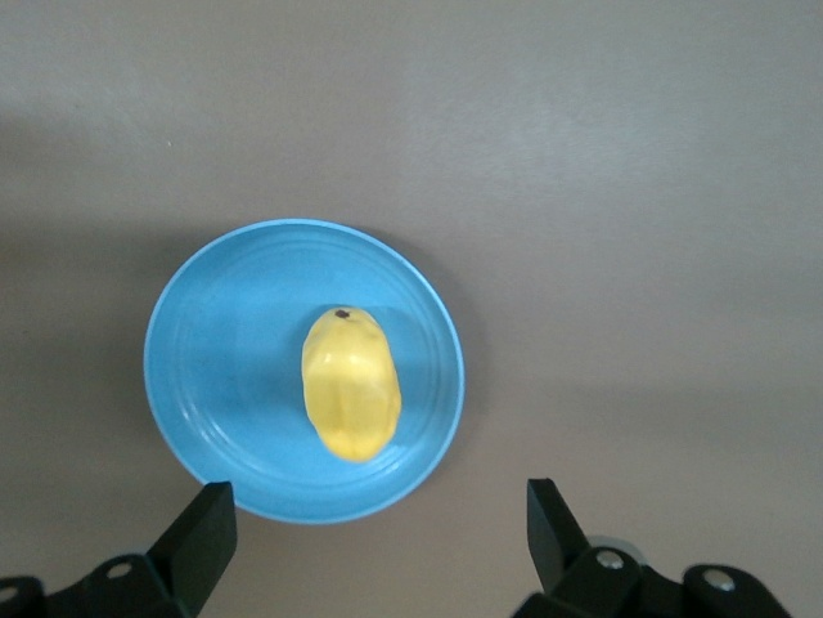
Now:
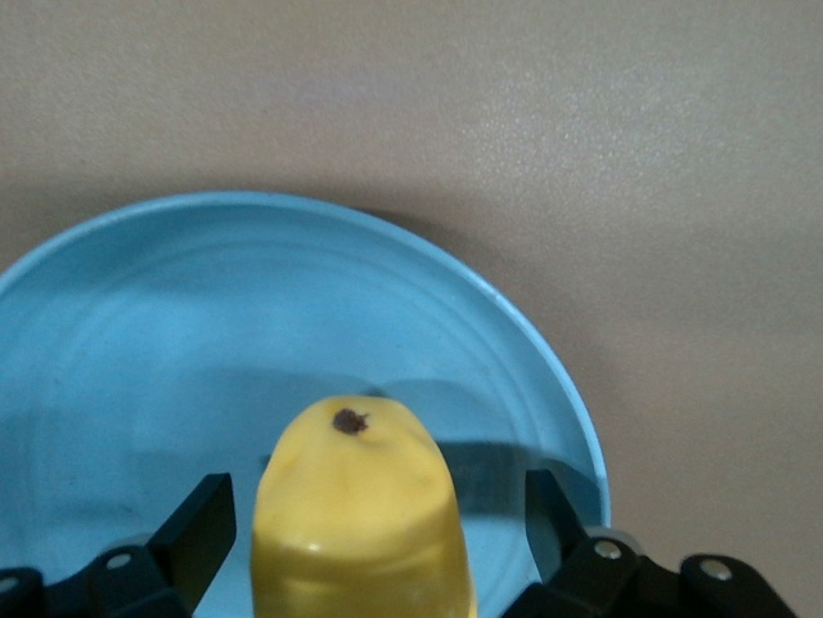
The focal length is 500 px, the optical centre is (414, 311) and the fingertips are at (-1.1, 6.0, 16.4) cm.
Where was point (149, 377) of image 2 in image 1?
[245, 309]
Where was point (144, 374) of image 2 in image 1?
[242, 307]
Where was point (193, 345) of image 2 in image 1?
[267, 292]
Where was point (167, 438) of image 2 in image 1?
[253, 340]
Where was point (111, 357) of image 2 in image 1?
[226, 299]
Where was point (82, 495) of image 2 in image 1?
[209, 369]
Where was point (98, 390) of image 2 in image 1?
[220, 314]
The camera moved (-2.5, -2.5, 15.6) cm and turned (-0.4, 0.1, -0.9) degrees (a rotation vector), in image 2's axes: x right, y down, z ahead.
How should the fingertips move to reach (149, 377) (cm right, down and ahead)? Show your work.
In image 1: (245, 309)
Lens distortion: small
Without the rotation = (245, 309) rotated by (0.4, -0.1, 0.9) degrees = (244, 303)
Parallax in x = 244 − 149 = 95 px
Pixels from centre = 244 − 414 = -170 px
Depth = (focal length × move right − pixels from centre × move ahead) / parallax = (500 × (-2.5) − (-170) × 15.6) / 95 = (-1250 − (-2652)) / 95 = 1402 / 95 = 14.8 cm
Right of the camera = (x − centre x) × depth / focal length = (149 − 414) × 14.8 / 500 = -7.8 cm
Down from the camera = (y − centre y) × depth / focal length = (377 − 311) × 14.8 / 500 = 2.0 cm
Offset = (right, down, depth) − fingertips = (-7.8, 2.0, 14.8) − (-1.1, 6.0, 16.4) = (-6.7, -4.0, -1.6) cm
Between the fingers? no
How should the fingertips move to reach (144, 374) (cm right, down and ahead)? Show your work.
In image 1: (242, 307)
Lens distortion: small
Without the rotation = (242, 307) rotated by (0.4, -0.1, 0.9) degrees = (241, 301)
Parallax in x = 241 − 144 = 97 px
Pixels from centre = 241 − 414 = -173 px
Depth = (focal length × move right − pixels from centre × move ahead) / parallax = (500 × (-2.5) − (-173) × 15.6) / 97 = (-1250 − (-2698.8)) / 97 = 1448.8 / 97 = 14.9 cm
Right of the camera = (x − centre x) × depth / focal length = (144 − 414) × 14.9 / 500 = -8.0 cm
Down from the camera = (y − centre y) × depth / focal length = (374 − 311) × 14.9 / 500 = 1.9 cm
Offset = (right, down, depth) − fingertips = (-8.0, 1.9, 14.9) − (-1.1, 6.0, 16.4) = (-6.9, -4.1, -1.5) cm
Between the fingers? no
